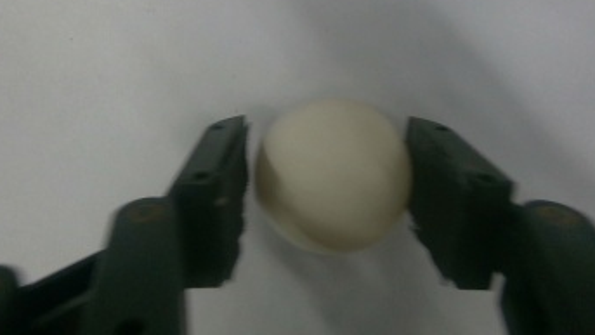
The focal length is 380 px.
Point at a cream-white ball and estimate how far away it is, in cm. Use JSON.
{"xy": [332, 169], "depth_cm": 8.3}
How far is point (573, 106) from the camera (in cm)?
12.2
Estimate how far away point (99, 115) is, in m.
0.121
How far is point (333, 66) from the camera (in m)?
0.121
